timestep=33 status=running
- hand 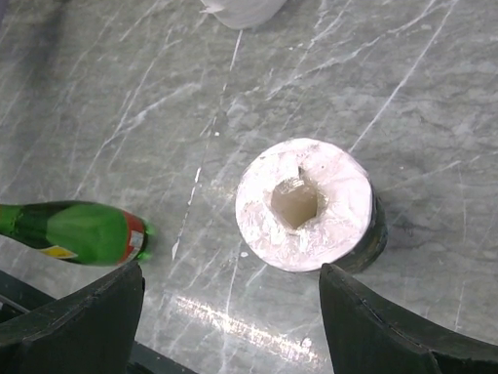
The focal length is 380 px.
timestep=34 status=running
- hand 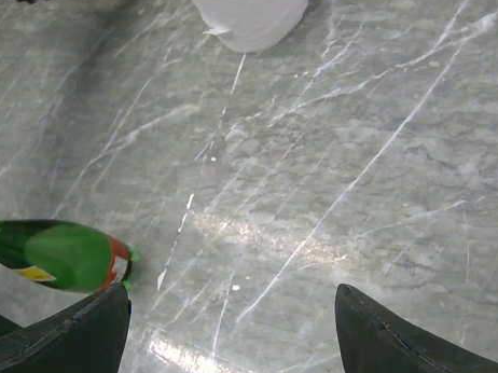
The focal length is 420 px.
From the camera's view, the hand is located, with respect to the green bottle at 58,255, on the right.
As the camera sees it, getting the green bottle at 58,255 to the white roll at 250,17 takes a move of 0.172 m to the right, 0.235 m up and 0.041 m forward.
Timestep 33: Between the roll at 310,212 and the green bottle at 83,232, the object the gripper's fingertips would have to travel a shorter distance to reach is the roll.
